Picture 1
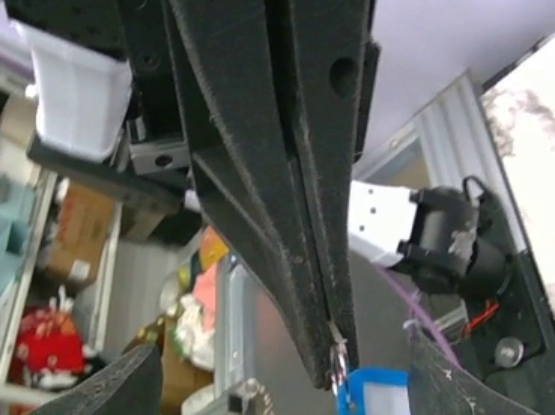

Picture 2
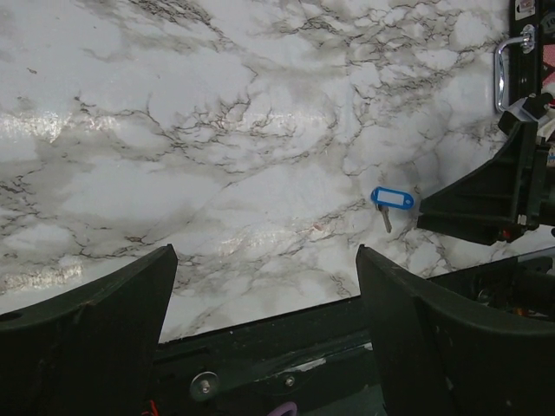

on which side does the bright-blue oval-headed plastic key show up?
right

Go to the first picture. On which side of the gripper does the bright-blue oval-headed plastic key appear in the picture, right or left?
right

